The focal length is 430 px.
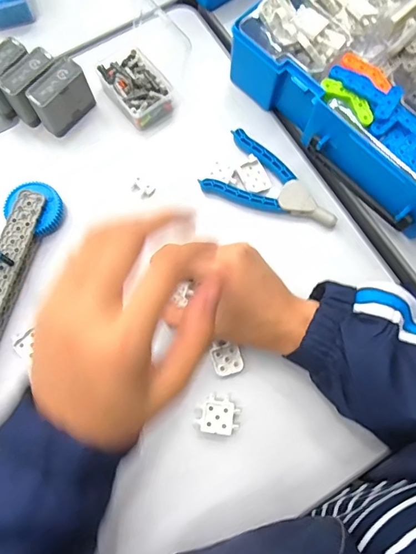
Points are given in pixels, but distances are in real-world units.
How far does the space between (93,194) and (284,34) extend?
0.229m

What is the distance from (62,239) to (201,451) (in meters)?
0.231

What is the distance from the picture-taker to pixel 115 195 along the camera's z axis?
1.369ft

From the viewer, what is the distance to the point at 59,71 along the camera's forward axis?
15.30 inches

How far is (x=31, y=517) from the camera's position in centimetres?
20.4

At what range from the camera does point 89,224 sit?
409mm

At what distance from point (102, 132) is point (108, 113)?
21mm

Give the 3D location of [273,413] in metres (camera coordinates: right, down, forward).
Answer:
(0.056, 0.117, 0.366)

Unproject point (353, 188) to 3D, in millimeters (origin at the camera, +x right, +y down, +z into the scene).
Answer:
(138, -84, 404)

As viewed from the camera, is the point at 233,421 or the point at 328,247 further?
the point at 328,247

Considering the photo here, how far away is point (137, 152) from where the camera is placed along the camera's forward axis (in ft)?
1.412

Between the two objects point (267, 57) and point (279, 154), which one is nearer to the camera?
point (267, 57)

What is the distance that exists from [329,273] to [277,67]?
0.196m

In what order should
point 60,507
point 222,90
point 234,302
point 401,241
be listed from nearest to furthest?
point 60,507 → point 234,302 → point 401,241 → point 222,90

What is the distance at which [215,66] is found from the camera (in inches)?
17.84

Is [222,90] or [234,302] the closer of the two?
[234,302]

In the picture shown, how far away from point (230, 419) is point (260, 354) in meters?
0.060

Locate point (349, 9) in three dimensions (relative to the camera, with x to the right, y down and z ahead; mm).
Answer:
(135, -254, 406)

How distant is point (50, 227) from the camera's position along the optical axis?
39.5 cm

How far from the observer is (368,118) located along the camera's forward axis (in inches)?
14.38

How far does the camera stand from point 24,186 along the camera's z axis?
392 mm

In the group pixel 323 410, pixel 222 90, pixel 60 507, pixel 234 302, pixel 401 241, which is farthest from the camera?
pixel 222 90

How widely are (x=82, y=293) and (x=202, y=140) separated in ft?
0.938
